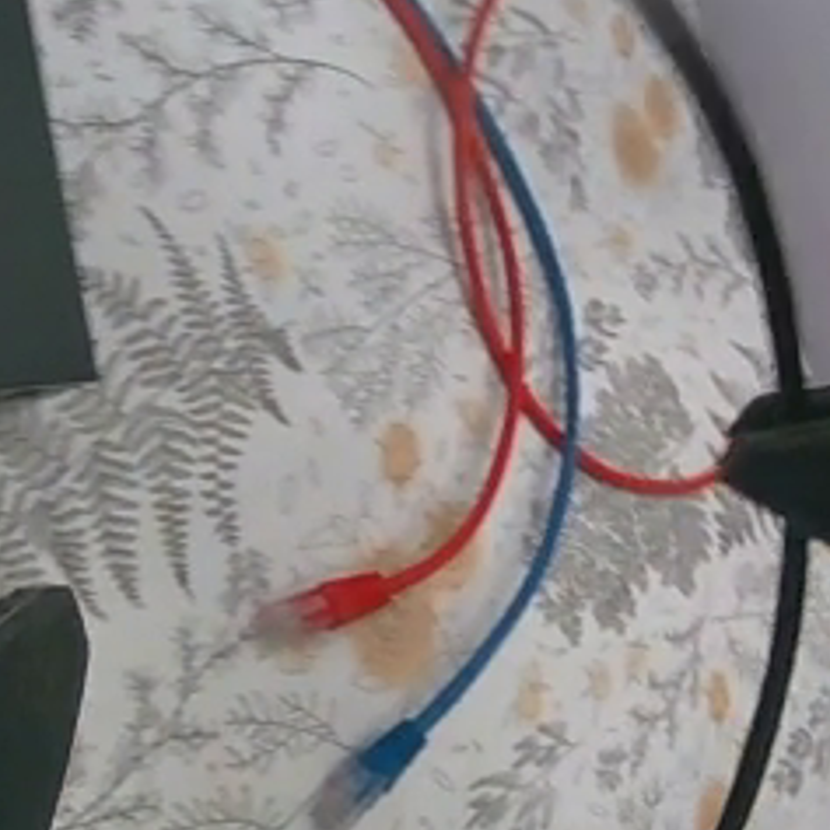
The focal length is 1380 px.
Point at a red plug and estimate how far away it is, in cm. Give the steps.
Location: (351, 600)
Opposite edges: (261, 633), (391, 581)
Span in pixels = √((391 - 261)² + (633 - 581)²) = 140 px
Real span ≈ 4.3 cm
Depth = focal length × real span / span in pixels = 1380 × 4.3 / 140 = 42.4 cm
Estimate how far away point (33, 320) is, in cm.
32.9
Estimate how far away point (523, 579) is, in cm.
50.7
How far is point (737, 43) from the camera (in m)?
0.738
